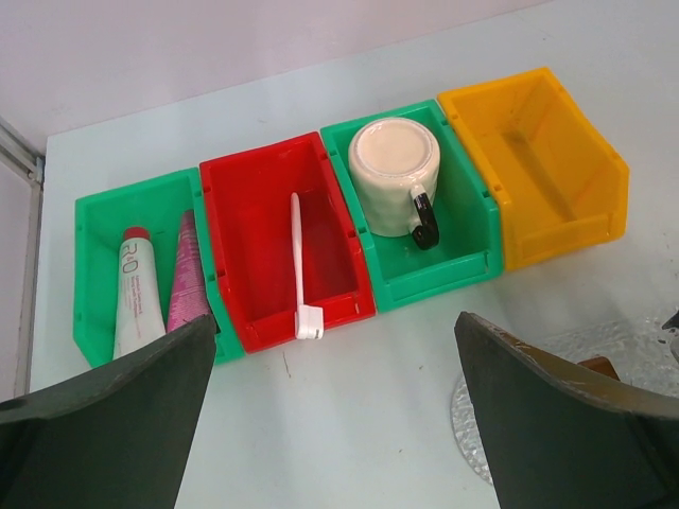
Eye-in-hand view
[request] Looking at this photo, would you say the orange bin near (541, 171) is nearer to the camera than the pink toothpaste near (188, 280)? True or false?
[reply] false
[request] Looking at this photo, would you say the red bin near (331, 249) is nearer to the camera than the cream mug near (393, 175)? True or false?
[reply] false
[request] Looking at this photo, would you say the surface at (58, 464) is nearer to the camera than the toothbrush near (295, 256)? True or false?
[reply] true
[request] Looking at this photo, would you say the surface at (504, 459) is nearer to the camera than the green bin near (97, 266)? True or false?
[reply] true
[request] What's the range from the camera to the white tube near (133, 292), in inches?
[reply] 15.2 in
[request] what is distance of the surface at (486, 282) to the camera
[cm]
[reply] 40.9 cm
